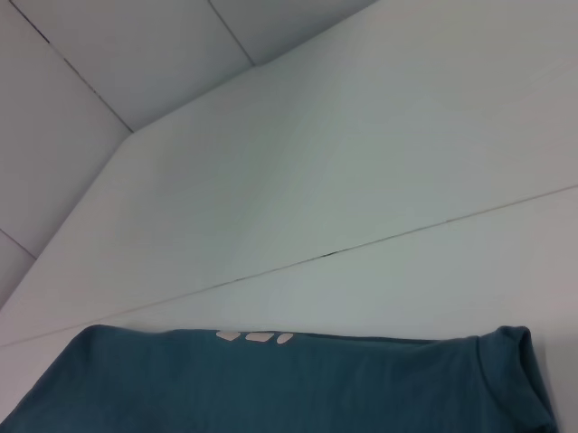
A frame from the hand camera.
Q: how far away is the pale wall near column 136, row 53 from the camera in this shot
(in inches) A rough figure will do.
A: In this image, the depth of the pale wall near column 136, row 53 is roughly 44 in.
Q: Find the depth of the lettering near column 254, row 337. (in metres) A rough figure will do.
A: The depth of the lettering near column 254, row 337 is 0.48 m.
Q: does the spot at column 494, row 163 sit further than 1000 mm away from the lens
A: no
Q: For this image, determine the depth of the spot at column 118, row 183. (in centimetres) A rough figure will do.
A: The range from the camera to the spot at column 118, row 183 is 106 cm.
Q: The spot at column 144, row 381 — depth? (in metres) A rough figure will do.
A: The spot at column 144, row 381 sits 0.53 m from the camera.
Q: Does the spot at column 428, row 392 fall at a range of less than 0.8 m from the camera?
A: yes
